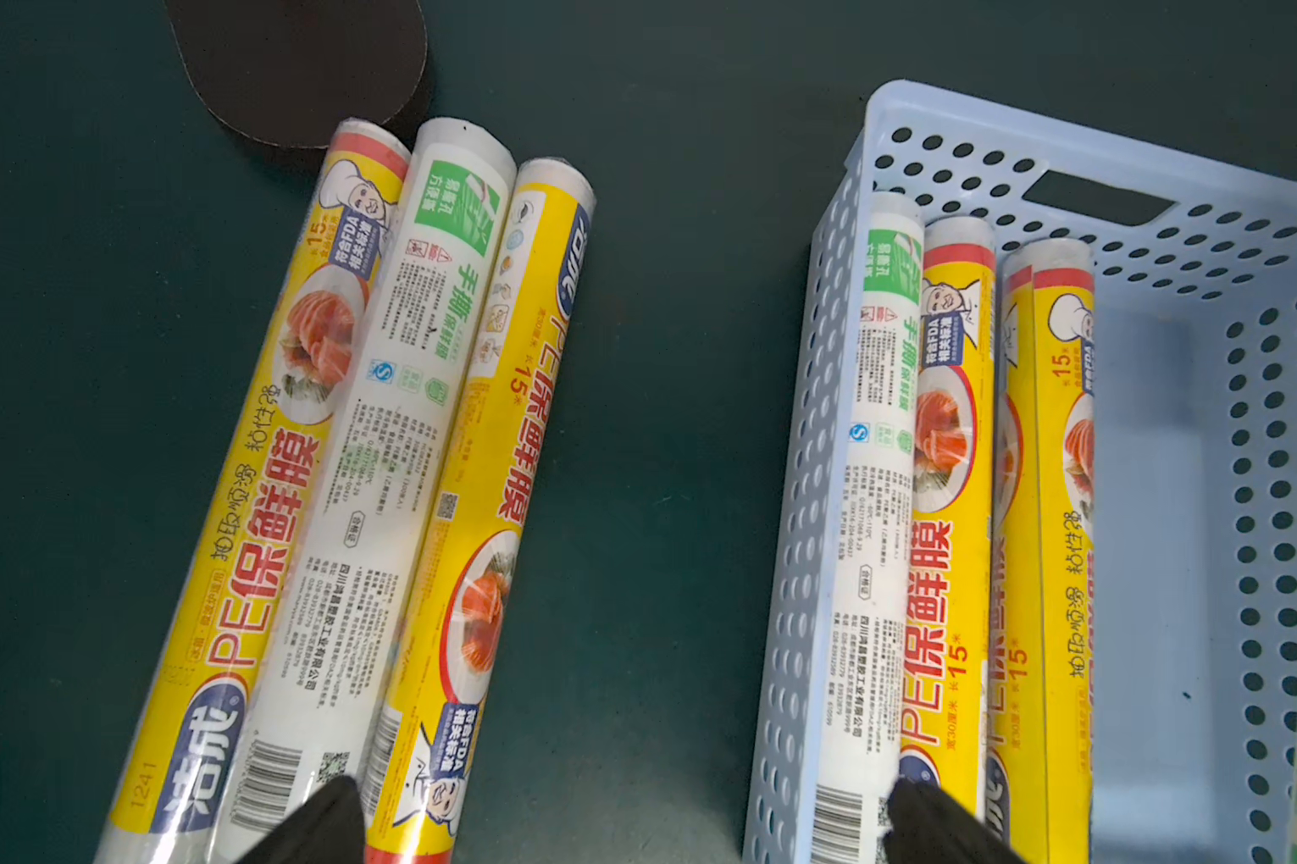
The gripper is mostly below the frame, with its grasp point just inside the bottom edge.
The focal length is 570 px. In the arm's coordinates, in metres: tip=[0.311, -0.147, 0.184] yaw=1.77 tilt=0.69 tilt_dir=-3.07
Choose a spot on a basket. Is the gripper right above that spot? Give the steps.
Basket: at (1216, 301)
Going straight down, the gripper lands at: (597, 697)
Offset right in the image ≈ 0.336 m
Offset up in the image ≈ 0.192 m
Image right, in the arm's axes = (cos(yaw), sin(yaw)) = (cos(1.77), sin(1.77)) = (-0.198, 0.980)
Image up, in the arm's axes = (-sin(yaw), cos(yaw)) = (-0.980, -0.198)
Move = offset right · image right + offset up · image up = 0.336 · (-0.198, 0.980) + 0.192 · (-0.980, -0.198) = (-0.255, 0.291) m
New position = tip + move = (0.311, -0.147) + (-0.255, 0.291) = (0.056, 0.144) m
Distance to move = √((-0.255)² + 0.291²) = 0.387 m
Lined up (within 0.02 m)? 0.387 ≥ 0.02, so no
